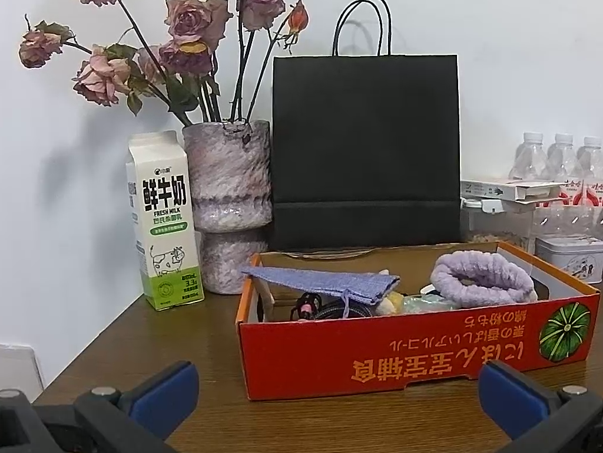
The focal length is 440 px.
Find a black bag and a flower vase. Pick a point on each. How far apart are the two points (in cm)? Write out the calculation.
Black bag: at (365, 152), depth ~ 57.8 cm
Flower vase: at (227, 181), depth ~ 56.4 cm
Offset in the image plane ~ 18.8 cm
Depth offset = 57.8 - 56.4 = 1.4 cm
Distance = sqrt(offset in the image plane**2 + depth offset**2) = sqrt(18.8**2 + 1.4**2) = 18.9 cm
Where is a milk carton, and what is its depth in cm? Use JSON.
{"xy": [162, 223], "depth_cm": 54.0}
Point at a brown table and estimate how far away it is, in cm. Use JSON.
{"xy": [118, 353], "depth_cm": 43.4}
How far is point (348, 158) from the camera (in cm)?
58.1
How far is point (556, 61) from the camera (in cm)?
65.2
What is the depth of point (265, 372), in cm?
34.2
